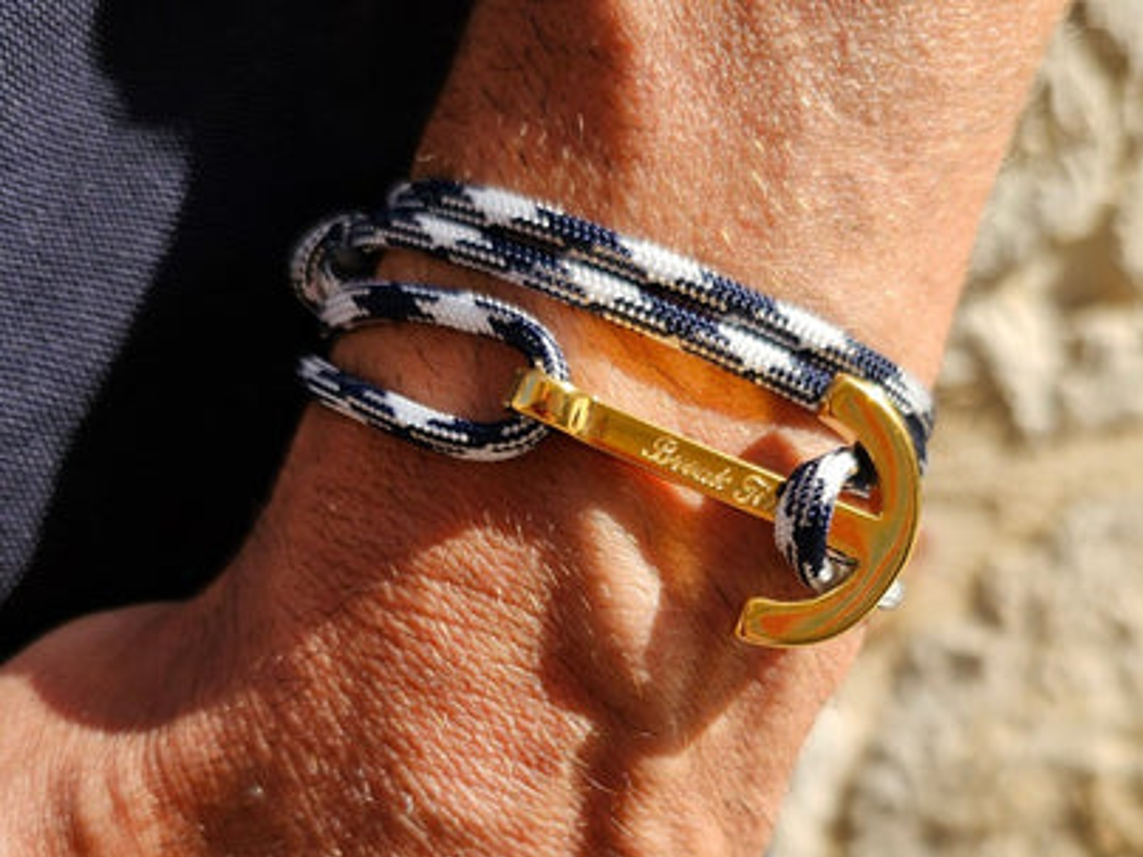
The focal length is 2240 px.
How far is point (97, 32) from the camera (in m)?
0.21
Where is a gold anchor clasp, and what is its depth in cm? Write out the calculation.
Location: (762, 487)
Opposite edges: (516, 388), (909, 550)
Apparent span = √((909 − 516)² + (550 − 388)²) = 425 px
Physical span ≈ 3.7 cm
Distance from the camera = focal length × physical span ÷ apparent span = 2240 × 3.7 ÷ 425 = 19.5 cm
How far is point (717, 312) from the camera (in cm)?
19.6
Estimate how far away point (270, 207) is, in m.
0.23
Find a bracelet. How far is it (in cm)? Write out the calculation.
Location: (666, 318)
Opposite edges: (321, 227), (915, 510)
Apparent span = √((915 − 321)² + (510 − 227)²) = 658 px
Physical span ≈ 5.8 cm
Distance from the camera = focal length × physical span ÷ apparent span = 2240 × 5.8 ÷ 658 = 19.7 cm
